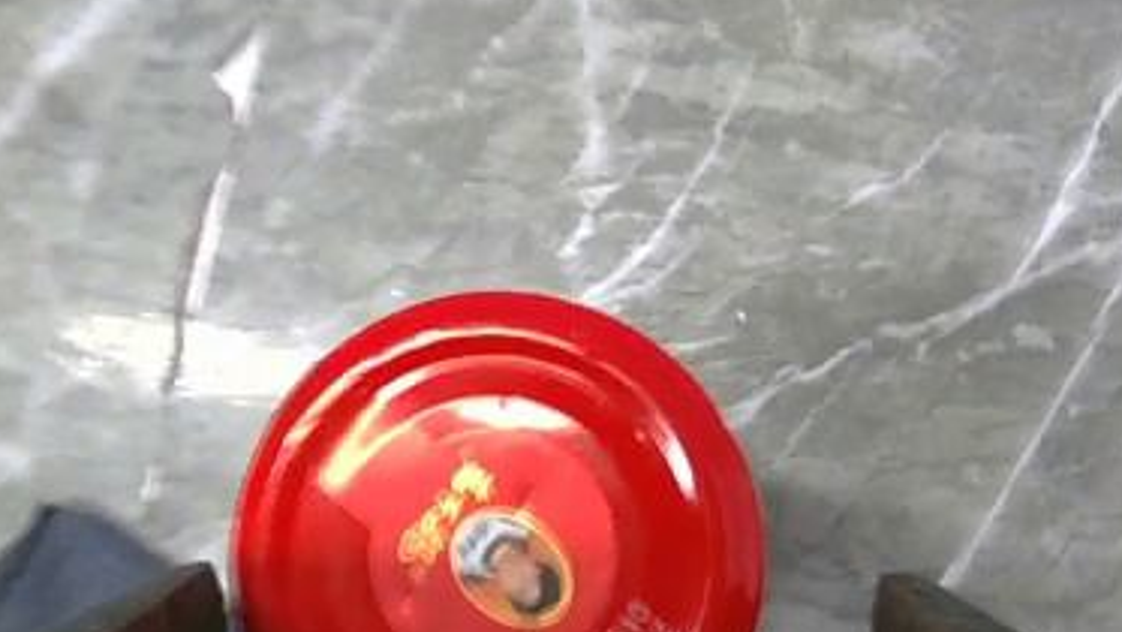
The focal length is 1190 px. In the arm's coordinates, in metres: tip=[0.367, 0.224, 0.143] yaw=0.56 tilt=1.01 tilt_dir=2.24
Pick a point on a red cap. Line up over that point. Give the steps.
Red cap: at (500, 546)
Where the gripper would land: (539, 598)
Gap right in the picture ~ -0.003 m
Gap up in the picture ~ 0.005 m
Picture right, in the arm's axes = (cos(yaw), sin(yaw)) = (cos(0.56), sin(0.56)) = (0.847, 0.531)
Picture up, in the arm's axes = (-sin(yaw), cos(yaw)) = (-0.531, 0.847)
Move = gap right * picture right + gap up * picture up = -0.003 * (0.847, 0.531) + 0.005 * (-0.531, 0.847) = (-0.005, 0.003) m
Target = tip + move = (0.367, 0.224) + (-0.005, 0.003) = (0.362, 0.227) m
Length of the move = sqrt((-0.005)**2 + 0.003**2) = 0.006 m
Lined up before moving (within 0.02 m)? 0.006 < 0.02, so yes
